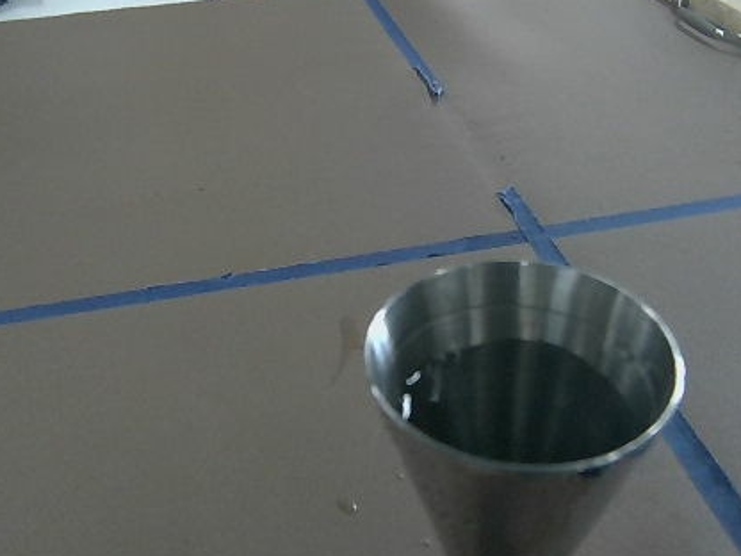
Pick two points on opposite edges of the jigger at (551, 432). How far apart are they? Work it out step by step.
True span ≈ 4.1 cm
Edges: (413, 478), (683, 389)
Span in pixels = √((683 - 413)² + (478 - 389)²) = 284 px
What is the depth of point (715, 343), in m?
0.298
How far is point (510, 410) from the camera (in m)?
0.146
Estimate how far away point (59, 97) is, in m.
0.520
